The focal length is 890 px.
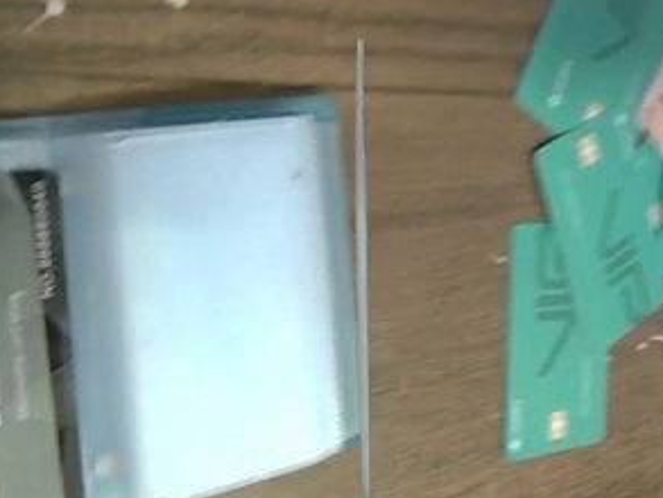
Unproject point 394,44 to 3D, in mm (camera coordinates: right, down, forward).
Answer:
(20, -64, 276)

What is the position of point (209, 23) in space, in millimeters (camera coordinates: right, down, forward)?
(-33, -61, 241)

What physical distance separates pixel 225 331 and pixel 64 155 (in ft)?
0.198

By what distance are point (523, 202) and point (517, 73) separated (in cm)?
4.5

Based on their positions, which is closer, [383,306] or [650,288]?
[383,306]

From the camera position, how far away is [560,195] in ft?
1.049

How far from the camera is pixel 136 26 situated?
229mm

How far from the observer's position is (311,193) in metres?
0.242

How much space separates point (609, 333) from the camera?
13.45 inches

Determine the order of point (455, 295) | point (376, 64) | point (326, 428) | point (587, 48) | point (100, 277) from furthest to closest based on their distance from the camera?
point (587, 48), point (455, 295), point (376, 64), point (326, 428), point (100, 277)

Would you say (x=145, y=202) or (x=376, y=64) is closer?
(x=145, y=202)

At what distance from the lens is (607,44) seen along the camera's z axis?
329 mm

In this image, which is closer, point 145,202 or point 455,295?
point 145,202

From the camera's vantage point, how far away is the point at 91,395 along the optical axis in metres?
0.218

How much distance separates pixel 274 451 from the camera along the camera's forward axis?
9.55 inches

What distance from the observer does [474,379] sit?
0.306m

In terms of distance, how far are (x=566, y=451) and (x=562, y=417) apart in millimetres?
15

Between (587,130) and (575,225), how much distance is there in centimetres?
3.5

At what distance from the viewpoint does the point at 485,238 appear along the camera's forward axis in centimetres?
30.3

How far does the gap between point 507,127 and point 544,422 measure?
109mm

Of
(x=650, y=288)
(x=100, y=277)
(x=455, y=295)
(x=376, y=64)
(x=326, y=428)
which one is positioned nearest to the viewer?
(x=100, y=277)

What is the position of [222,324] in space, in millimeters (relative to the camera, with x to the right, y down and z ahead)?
(-28, 20, 232)

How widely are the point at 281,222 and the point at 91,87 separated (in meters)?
0.059
